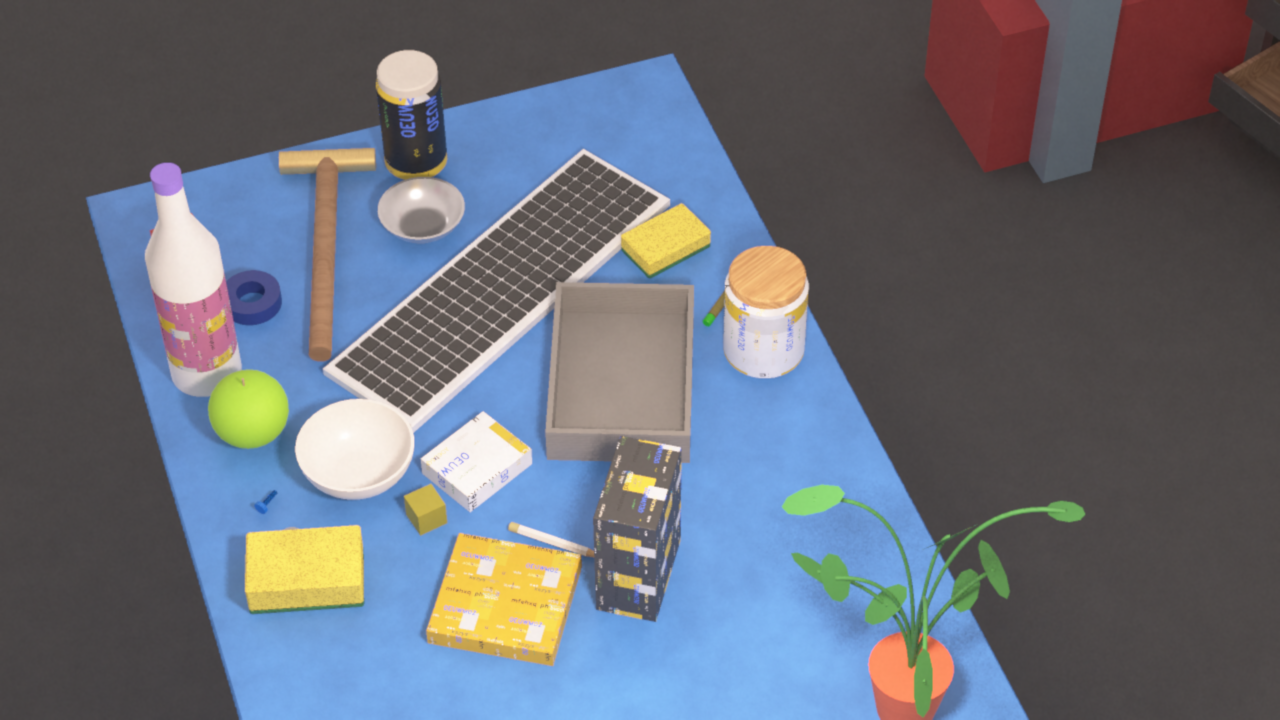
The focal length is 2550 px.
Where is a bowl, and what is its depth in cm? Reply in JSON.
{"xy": [421, 209], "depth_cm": 291.2}
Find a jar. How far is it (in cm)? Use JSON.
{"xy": [765, 312], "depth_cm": 266.6}
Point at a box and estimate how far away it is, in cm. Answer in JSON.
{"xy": [637, 528], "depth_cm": 243.1}
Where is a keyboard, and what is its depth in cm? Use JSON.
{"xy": [495, 289], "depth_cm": 281.3}
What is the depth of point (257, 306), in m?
2.796
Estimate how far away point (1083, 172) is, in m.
4.061
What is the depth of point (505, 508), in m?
2.637
